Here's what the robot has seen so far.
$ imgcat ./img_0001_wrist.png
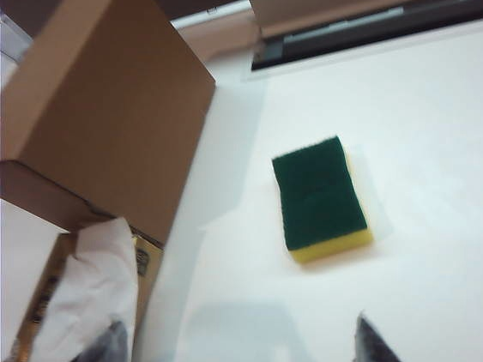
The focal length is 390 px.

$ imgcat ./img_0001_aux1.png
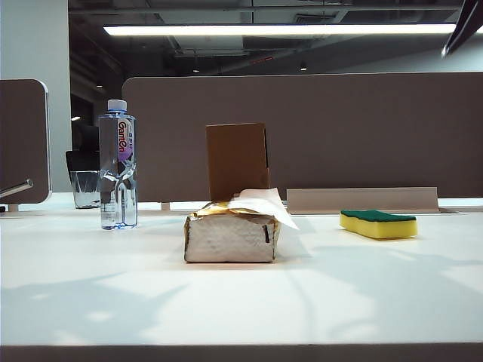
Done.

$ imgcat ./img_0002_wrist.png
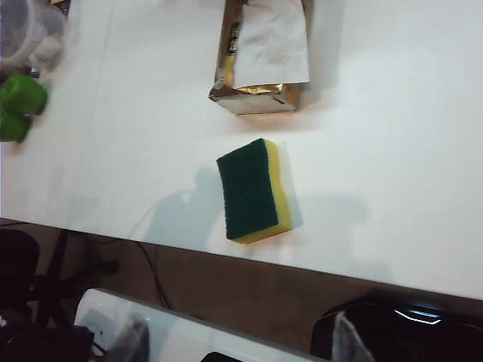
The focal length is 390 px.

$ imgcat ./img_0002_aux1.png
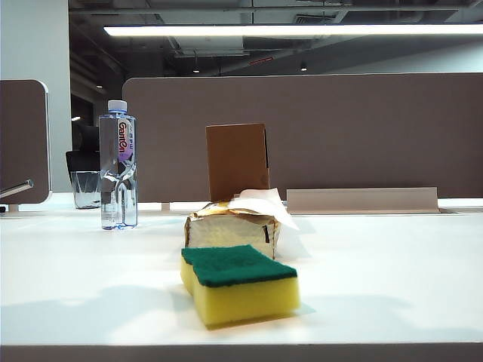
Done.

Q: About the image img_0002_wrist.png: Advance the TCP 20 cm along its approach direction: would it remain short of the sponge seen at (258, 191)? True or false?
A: true
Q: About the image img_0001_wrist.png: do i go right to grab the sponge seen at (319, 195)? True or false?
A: true
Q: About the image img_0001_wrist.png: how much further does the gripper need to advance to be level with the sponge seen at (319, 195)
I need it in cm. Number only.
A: 22.1
